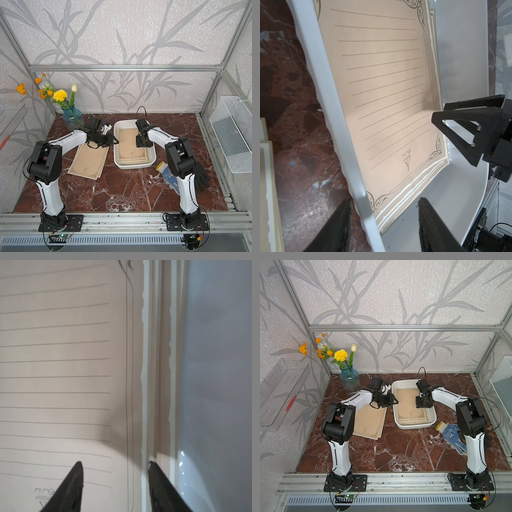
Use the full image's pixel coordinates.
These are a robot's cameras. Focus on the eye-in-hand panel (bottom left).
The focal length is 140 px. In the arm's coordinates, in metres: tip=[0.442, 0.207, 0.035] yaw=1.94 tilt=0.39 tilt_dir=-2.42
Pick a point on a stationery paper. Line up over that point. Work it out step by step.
Stationery paper: at (40, 369)
Spot straight below the gripper: (118, 454)
Gap right in the image ≈ -0.062 m
Gap up in the image ≈ 0.062 m
Image right, in the arm's axes = (cos(yaw), sin(yaw)) = (cos(1.94), sin(1.94)) = (-0.361, 0.933)
Image up, in the arm's axes = (-sin(yaw), cos(yaw)) = (-0.933, -0.361)
Move = gap right × image right + gap up × image up = -0.062 × (-0.361, 0.933) + 0.062 × (-0.933, -0.361) = (-0.035, -0.080) m
Goal = tip + move = (0.442, 0.207) + (-0.035, -0.080) = (0.407, 0.127) m
Length of the move = √((-0.035)² + (-0.080)²) = 0.087 m
Lined up already (within 0.02 m)? 0.087 ≥ 0.02, so no
